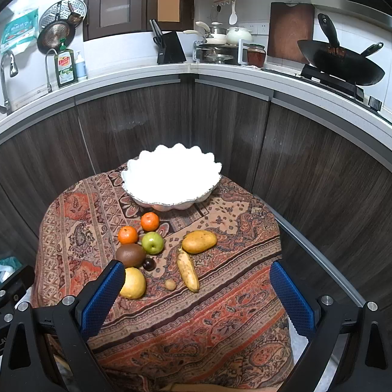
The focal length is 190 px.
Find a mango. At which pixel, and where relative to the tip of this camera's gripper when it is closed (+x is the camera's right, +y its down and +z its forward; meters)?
(199, 241), offset (0.005, 0.050, 0.253)

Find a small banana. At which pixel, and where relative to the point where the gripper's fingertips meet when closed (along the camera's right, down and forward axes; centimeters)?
[188, 272], offset (-1.7, 10.1, 20.8)

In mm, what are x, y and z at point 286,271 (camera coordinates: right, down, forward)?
(50, 41, 87)

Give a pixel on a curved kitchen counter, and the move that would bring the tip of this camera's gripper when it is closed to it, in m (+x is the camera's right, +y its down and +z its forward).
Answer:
[224,72], offset (0.083, -0.417, 0.338)

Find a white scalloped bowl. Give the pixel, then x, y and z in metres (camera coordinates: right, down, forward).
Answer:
(171, 180), at (-0.075, -0.048, 0.576)

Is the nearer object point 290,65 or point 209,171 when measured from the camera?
point 209,171

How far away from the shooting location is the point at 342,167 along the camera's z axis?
0.306 metres

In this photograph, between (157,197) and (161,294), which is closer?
(161,294)

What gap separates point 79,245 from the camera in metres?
0.388

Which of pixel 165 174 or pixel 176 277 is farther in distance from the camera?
pixel 165 174

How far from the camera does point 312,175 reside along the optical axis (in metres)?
0.388

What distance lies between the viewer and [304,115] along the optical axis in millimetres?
342

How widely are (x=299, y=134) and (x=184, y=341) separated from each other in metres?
0.498

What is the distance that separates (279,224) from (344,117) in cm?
38.6

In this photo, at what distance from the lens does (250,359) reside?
0.648 ft

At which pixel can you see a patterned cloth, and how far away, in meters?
(210, 316), 0.289 meters

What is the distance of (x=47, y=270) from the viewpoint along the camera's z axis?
32.5 cm

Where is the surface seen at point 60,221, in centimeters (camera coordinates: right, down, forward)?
(-40.4, 6.8, 44.4)

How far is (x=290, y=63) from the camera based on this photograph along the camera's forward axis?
28.07 inches

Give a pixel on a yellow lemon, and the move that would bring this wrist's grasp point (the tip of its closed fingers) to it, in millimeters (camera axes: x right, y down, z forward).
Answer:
[133, 283], offset (-114, 112, 168)

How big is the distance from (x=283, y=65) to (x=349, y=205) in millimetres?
878

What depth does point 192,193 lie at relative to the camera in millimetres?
536

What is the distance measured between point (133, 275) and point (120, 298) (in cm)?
6.3
